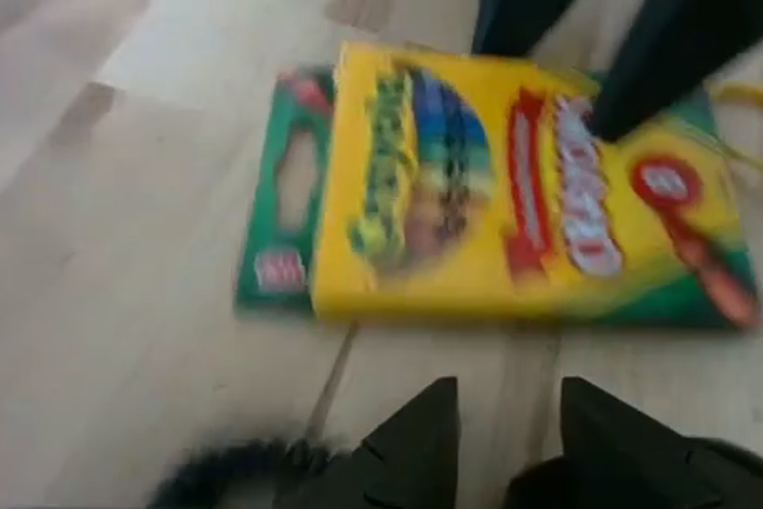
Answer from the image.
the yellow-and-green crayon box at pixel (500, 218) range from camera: 11.2 cm.
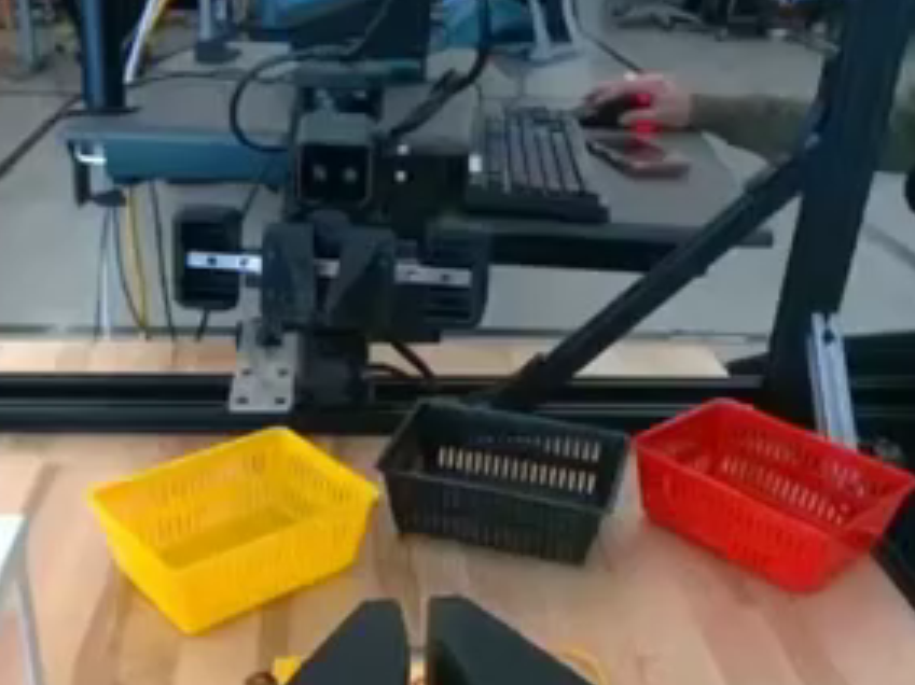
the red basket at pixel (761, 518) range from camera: 64.7 cm.
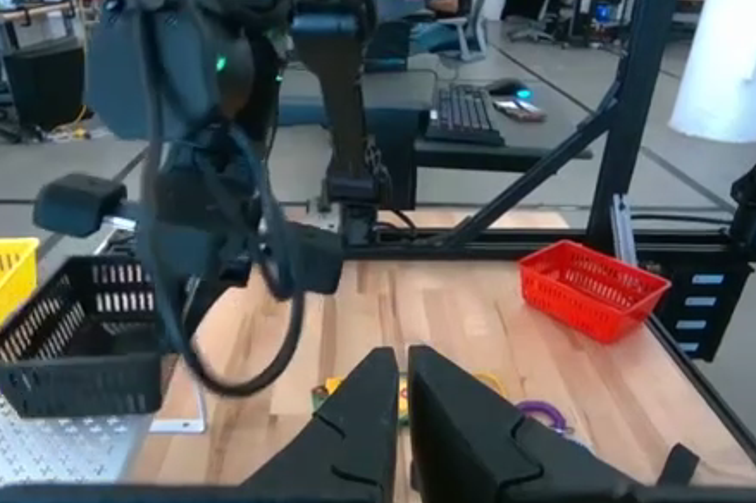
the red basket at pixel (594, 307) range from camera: 64.2 cm.
